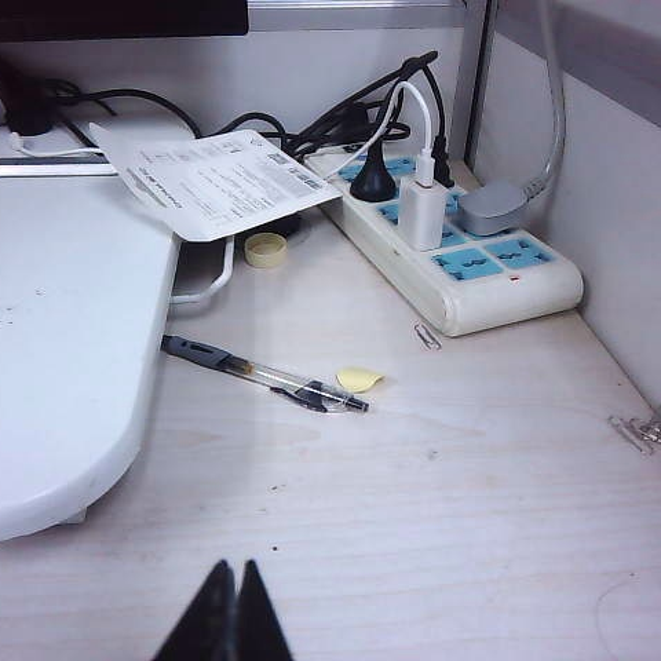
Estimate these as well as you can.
For 'the gripper does not have the power strip on its ___ side' to be inaccurate in the camera view, which word goes in the blank, right or left?
Right
Pushing it away from the image centre, which direction does the power strip go: right or left?
Right
